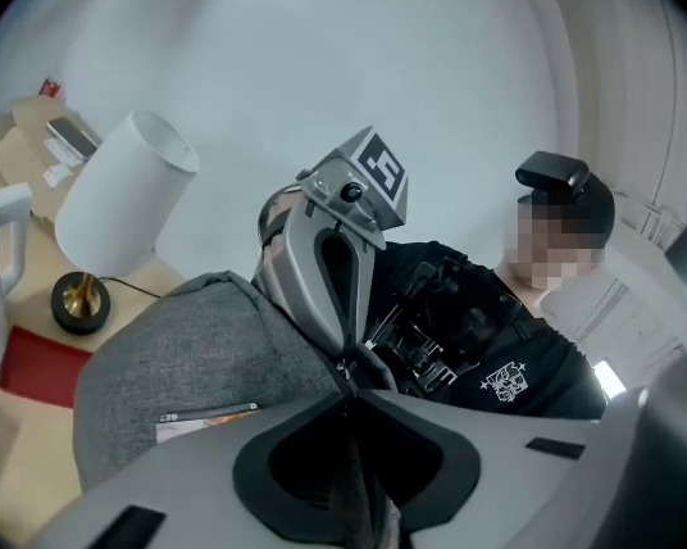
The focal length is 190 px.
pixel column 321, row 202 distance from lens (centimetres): 14
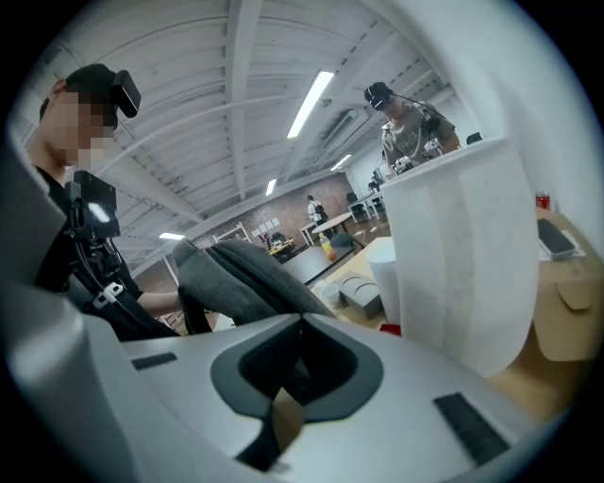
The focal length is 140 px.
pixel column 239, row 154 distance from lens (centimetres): 244
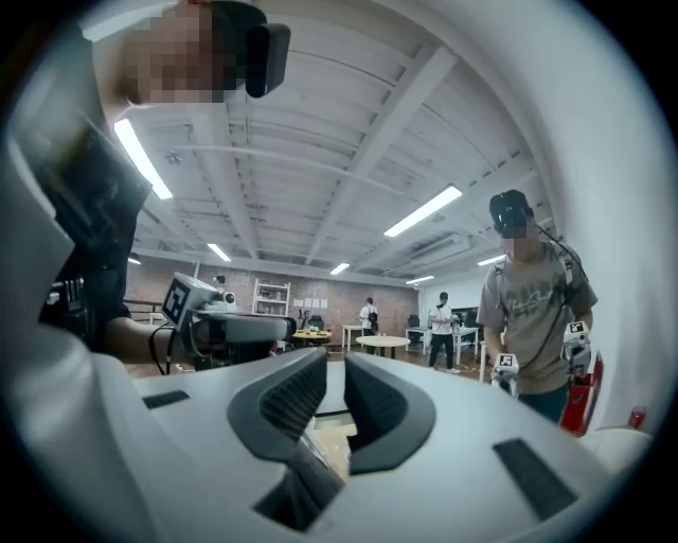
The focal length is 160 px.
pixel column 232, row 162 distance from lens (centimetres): 164
